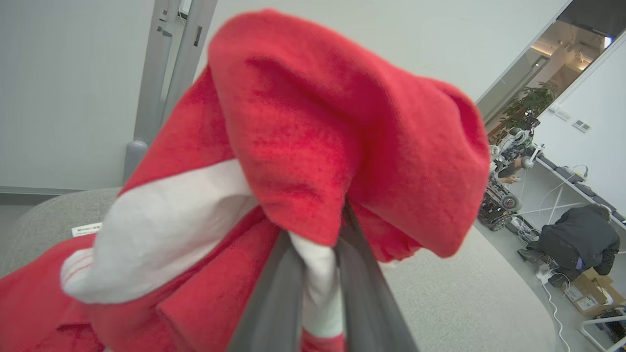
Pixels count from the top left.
- Estimate how far from the lens the surface at (x=501, y=111) is. Round it.
- 351 cm.
- Please identify which of the surface at (x=49, y=212) and the surface at (x=543, y=129) is nearest the camera.
- The surface at (x=49, y=212).
- camera to the surface at (x=568, y=120) longer than camera to the surface at (x=54, y=67)? True or false?
- True.
- Estimate depth: the surface at (x=93, y=148). Round it.
- 48 cm.
